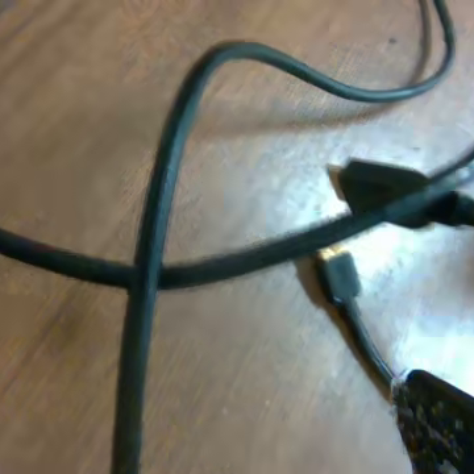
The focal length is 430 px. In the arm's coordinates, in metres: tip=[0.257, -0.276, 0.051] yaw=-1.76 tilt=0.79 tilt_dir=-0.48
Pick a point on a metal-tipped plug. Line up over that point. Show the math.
Metal-tipped plug: at (341, 274)
Spot straight below the gripper: (152, 379)
Offset right in the image ~ 0.080 m
Offset up in the image ~ 0.043 m
Image right, in the arm's axes = (cos(yaw), sin(yaw)) = (cos(-1.76), sin(-1.76)) = (-0.188, -0.982)
Image up, in the arm's axes = (-sin(yaw), cos(yaw)) = (0.982, -0.188)
Move = offset right * image right + offset up * image up = 0.080 * (-0.188, -0.982) + 0.043 * (0.982, -0.188) = (0.027, -0.087) m
Goal = tip + move = (0.257, -0.276) + (0.027, -0.087) = (0.284, -0.363) m
Length of the move = sqrt(0.027**2 + (-0.087)**2) = 0.091 m
Already lined up (within 0.02 m)? 0.091 >= 0.02, so no
